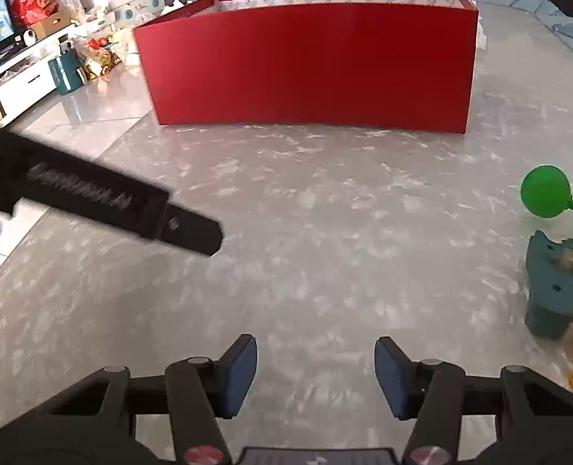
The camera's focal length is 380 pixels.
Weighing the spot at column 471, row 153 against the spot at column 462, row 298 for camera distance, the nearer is the spot at column 462, row 298.
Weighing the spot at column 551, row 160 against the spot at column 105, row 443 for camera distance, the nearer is the spot at column 105, row 443.
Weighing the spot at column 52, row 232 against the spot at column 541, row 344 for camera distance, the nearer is the spot at column 541, row 344.
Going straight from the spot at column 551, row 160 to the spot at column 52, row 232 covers 421 millimeters.
